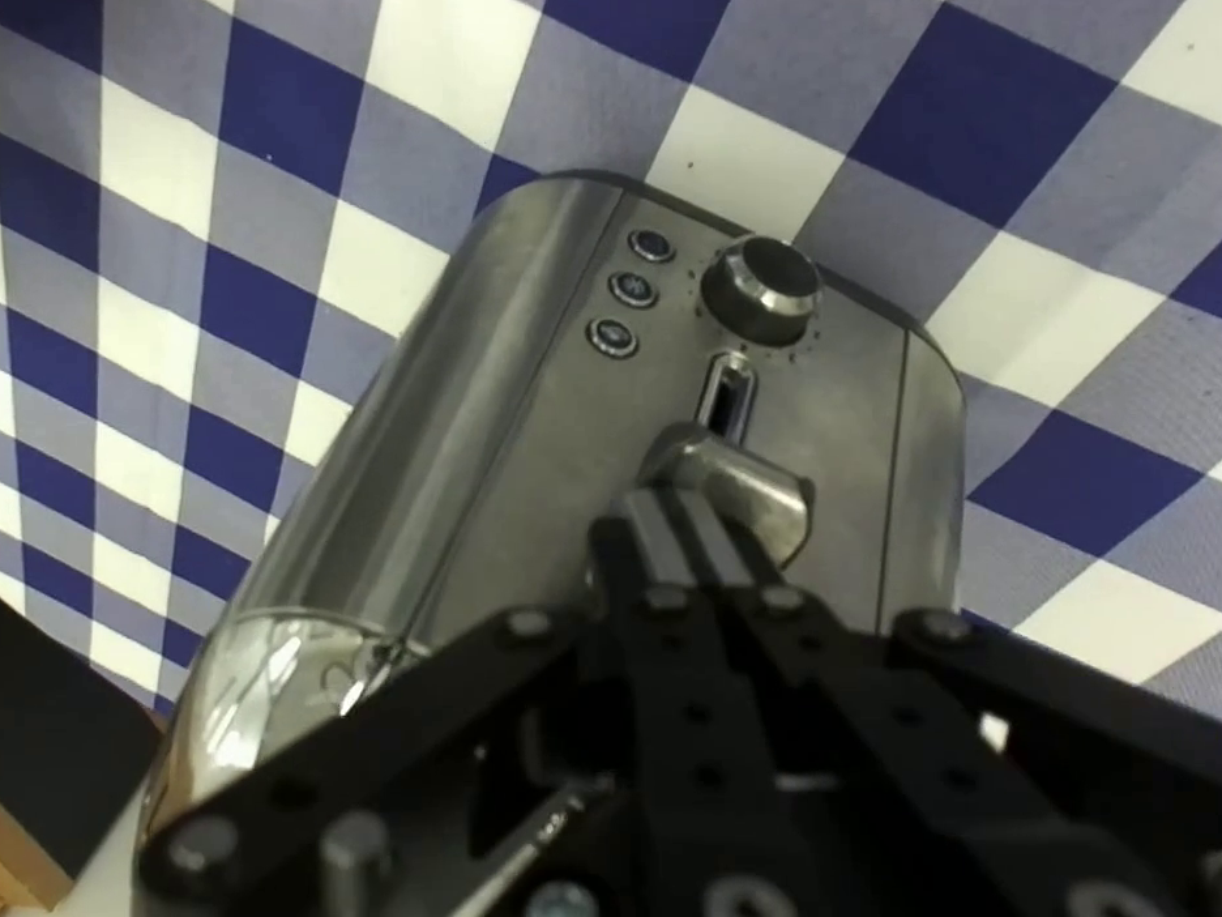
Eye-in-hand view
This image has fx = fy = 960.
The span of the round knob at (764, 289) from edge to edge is 3cm.
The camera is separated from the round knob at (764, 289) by 22cm.
